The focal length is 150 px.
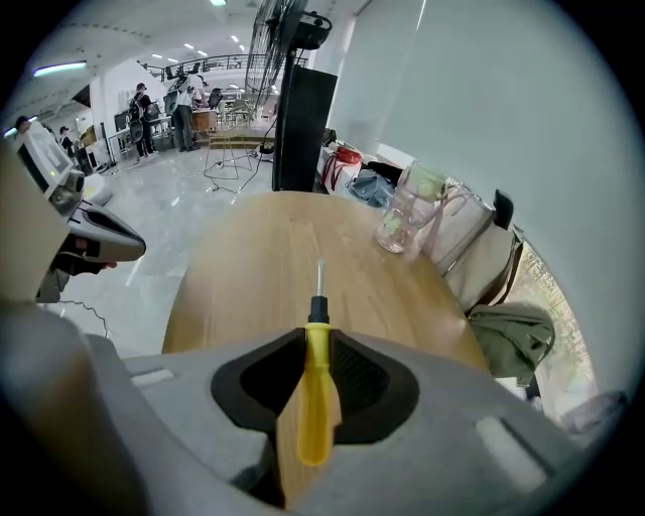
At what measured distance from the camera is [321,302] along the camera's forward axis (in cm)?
12.2

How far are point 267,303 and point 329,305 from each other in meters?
0.083

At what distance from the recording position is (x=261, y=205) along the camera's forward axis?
1.116 ft

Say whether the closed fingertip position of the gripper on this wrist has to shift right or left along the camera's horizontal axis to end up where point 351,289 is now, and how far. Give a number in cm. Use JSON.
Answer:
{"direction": "right", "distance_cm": 5.6}

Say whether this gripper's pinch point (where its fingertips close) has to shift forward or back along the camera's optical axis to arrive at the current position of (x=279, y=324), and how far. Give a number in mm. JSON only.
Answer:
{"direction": "forward", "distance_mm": 67}

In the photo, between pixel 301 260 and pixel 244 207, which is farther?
pixel 244 207

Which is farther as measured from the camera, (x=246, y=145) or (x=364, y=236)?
(x=246, y=145)

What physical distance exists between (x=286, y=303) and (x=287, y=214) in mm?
213

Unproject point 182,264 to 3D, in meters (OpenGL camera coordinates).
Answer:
(-0.719, -0.052, -0.638)

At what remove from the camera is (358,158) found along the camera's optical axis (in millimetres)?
1076

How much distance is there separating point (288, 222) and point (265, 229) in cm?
5.3

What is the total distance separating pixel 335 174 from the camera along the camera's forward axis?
1.050 m

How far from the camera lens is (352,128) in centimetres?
120.3

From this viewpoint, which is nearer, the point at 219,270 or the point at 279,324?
the point at 279,324

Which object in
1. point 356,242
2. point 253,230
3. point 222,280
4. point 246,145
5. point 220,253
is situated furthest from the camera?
point 246,145

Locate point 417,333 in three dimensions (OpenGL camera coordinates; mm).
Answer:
(151, -121, -195)

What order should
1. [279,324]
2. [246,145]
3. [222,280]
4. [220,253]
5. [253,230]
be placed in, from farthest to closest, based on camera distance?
[246,145] → [253,230] → [220,253] → [222,280] → [279,324]

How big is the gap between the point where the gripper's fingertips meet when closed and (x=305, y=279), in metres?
0.121

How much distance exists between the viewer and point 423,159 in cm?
53.9

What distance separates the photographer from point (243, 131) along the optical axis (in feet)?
7.401

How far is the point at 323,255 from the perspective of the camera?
0.878ft

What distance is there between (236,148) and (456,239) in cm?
317.7

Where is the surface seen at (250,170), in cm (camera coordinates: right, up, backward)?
(-81.2, 98.3, -155.9)

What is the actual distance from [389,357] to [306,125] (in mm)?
1409

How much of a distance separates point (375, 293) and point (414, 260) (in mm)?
161

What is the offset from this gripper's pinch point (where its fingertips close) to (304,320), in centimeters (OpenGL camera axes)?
(-1.2, -3.1, -7.6)

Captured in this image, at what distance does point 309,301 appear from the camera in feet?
0.665
